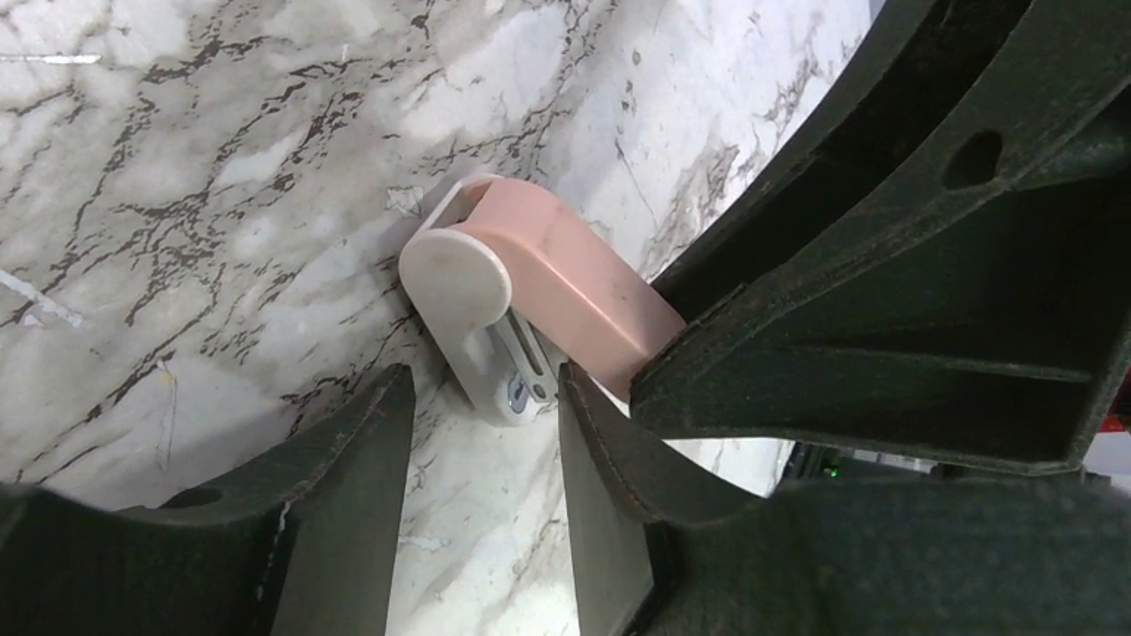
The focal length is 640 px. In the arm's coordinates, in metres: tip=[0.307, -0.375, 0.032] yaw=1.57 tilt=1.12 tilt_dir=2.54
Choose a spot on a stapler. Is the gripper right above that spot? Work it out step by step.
Stapler: pixel (514, 276)
Where the gripper would land: (461, 377)
Offset right in the image ≈ -0.007 m, ignoring height (the point only appears right of the landing spot because of the viewpoint)
Offset up in the image ≈ 0.024 m
Image right, in the arm's axes = (cos(yaw), sin(yaw)) = (cos(1.57), sin(1.57)) = (0.001, 1.000)
Image up, in the arm's axes = (-sin(yaw), cos(yaw)) = (-1.000, 0.001)
Move = offset right × image right + offset up × image up = -0.007 × (0.001, 1.000) + 0.024 × (-1.000, 0.001) = (-0.024, -0.007) m
Goal = tip + move = (0.307, -0.375) + (-0.024, -0.007) = (0.283, -0.382) m
Distance to move = √((-0.024)² + (-0.007)²) = 0.025 m
Lined up (within 0.02 m)? 0.025 ≥ 0.02, so no
